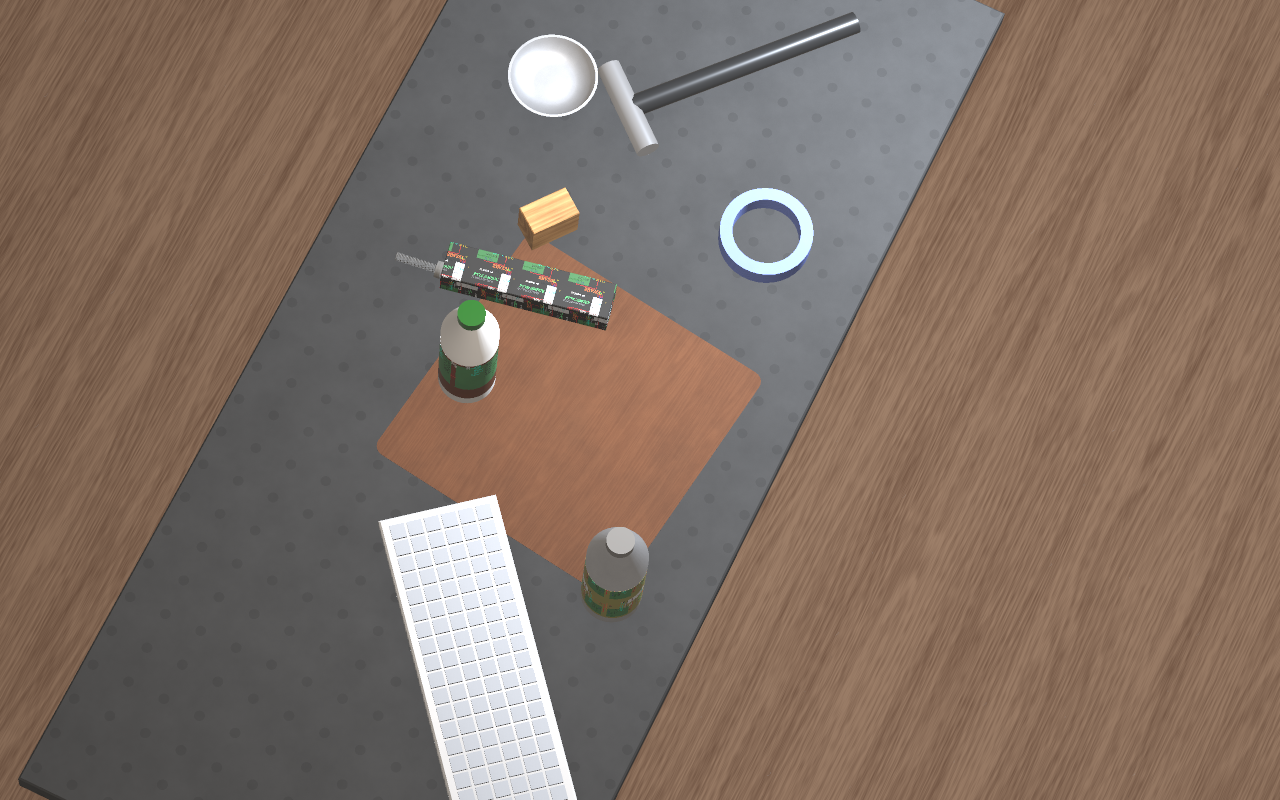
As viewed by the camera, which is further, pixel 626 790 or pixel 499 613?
pixel 626 790

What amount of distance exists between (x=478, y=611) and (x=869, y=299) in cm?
120.9

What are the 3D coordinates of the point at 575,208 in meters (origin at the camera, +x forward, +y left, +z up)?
(5.054, 0.071, 0.210)

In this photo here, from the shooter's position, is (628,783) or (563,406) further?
(628,783)

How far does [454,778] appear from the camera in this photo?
484.9 centimetres

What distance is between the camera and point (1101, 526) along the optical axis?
5.881 metres

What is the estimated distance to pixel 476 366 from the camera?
193.54 inches

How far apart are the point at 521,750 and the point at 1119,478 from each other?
130.5 centimetres

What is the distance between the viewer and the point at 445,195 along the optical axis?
510.3 centimetres

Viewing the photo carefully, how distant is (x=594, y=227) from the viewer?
510.1cm

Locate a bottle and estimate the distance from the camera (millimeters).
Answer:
(614, 574), 4815 millimeters

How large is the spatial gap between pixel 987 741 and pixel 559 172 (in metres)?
1.076

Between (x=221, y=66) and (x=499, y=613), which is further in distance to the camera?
(x=221, y=66)

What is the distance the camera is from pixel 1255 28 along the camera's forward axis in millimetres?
6146

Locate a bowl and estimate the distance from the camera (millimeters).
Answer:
(553, 75), 5158 millimeters

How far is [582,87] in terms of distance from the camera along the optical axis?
515.2cm

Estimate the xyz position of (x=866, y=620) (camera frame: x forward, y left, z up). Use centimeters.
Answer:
(581.7, -28.6, -27.8)

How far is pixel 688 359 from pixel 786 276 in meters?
0.147

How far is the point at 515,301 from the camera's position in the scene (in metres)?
5.043
